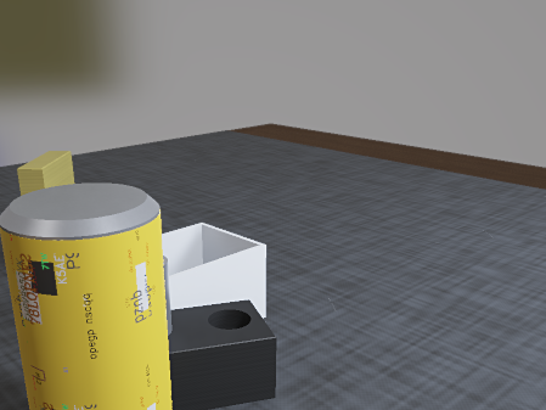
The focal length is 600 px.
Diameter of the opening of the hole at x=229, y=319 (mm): 24 millimetres
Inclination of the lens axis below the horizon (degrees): 17°
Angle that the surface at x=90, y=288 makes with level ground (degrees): 90°
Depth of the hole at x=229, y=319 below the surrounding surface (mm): 12 millimetres
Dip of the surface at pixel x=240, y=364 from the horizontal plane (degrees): 90°
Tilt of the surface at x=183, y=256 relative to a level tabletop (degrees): 90°
